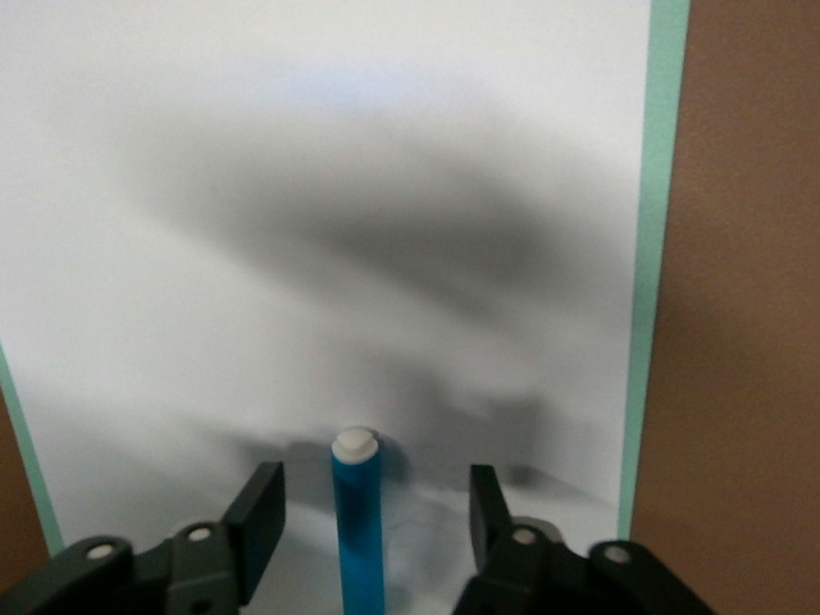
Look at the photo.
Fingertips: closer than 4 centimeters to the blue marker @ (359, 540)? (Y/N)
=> Y
